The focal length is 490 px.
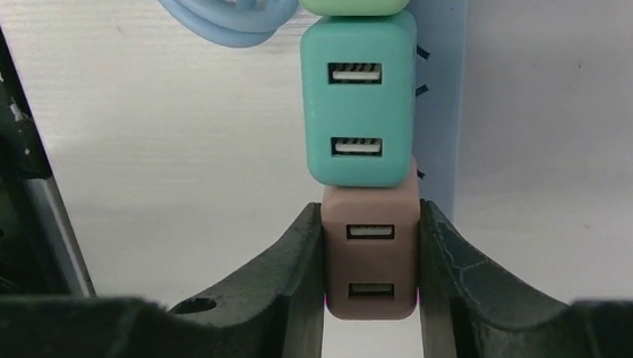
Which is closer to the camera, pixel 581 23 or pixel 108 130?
pixel 581 23

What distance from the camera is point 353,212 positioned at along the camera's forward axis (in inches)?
4.96

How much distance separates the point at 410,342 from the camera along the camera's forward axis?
0.266 meters

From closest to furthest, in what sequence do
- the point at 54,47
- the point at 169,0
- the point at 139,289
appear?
the point at 169,0 < the point at 54,47 < the point at 139,289

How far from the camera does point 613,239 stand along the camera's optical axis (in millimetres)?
213

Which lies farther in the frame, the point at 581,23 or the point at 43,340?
the point at 581,23

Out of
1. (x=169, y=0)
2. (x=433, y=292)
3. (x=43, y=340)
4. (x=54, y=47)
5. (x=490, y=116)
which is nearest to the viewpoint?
(x=43, y=340)

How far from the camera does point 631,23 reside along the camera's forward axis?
16.6cm

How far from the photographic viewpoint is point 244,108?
21.4 cm

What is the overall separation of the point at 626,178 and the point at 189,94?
192 mm

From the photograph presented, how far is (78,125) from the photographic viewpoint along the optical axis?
0.234 meters

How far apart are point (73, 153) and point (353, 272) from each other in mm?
169

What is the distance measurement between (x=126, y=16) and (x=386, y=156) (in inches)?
5.42

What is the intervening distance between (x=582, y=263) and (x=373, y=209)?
5.99 inches

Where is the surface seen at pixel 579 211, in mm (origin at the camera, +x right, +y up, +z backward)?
(118, -15, -208)

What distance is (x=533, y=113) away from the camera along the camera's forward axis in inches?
7.50

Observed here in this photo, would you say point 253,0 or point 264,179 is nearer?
point 253,0

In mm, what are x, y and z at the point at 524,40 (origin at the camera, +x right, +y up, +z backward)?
(80, 53, -177)

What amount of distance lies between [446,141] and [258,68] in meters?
0.084

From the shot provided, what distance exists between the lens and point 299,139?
217 millimetres

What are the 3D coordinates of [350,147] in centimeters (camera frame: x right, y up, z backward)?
(0.9, 0.8, -12.2)

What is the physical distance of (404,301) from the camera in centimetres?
13.4

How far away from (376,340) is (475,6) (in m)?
0.182
